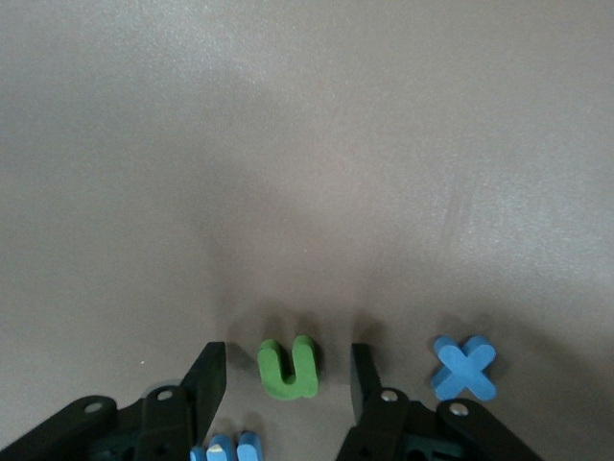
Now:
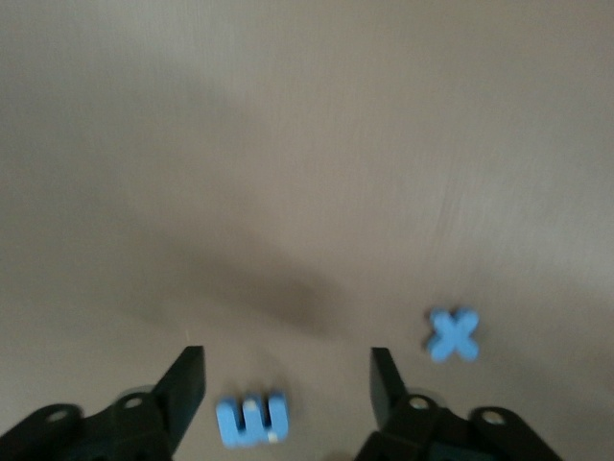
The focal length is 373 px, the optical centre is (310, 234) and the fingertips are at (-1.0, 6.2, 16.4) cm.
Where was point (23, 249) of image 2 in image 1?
out of view
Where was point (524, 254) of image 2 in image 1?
[541, 271]
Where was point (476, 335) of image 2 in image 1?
[492, 371]
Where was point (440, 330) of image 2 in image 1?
[447, 362]
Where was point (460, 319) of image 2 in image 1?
[472, 351]
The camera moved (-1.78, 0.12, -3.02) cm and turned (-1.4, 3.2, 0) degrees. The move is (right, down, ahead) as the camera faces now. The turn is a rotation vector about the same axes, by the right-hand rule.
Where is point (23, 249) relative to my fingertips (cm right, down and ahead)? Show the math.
In image 1: out of view, so can't triangulate
Depth by eye ~ 18.4 cm
Right of the camera = (x - centre x) * depth / focal length = (23 - 310) * 18.4 / 373 = -14.2 cm
Down from the camera = (y - centre y) * depth / focal length = (249 - 234) * 18.4 / 373 = 0.7 cm
Offset = (right, down, depth) - fingertips = (-14.2, 0.7, 18.4) - (-1.0, 6.2, 16.4) = (-13.2, -5.5, 2.0) cm
Between the fingers? no
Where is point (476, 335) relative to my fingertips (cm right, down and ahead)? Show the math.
In image 1: (492, 371)
Lens distortion: small
With the camera's turn undone = (492, 371) rotated by (1.4, -3.2, 0) degrees = (465, 357)
Parallax in y = 357 - 335 = 22 px
Pixels from centre = 357 - 234 = 123 px
Depth = (focal length * move down - pixels from centre * move ahead) / parallax = (373 * 0.12 - 123 * (-3.02)) / 22 = (44.76 - (-371.46)) / 22 = 416.22 / 22 = 18.9 cm
Right of the camera = (x - centre x) * depth / focal length = (476 - 310) * 18.9 / 373 = 8.4 cm
Down from the camera = (y - centre y) * depth / focal length = (335 - 234) * 18.9 / 373 = 5.1 cm
Offset = (right, down, depth) - fingertips = (8.4, 5.1, 18.9) - (-1.0, 6.2, 16.4) = (9.4, -1.1, 2.5) cm
Between the fingers? no
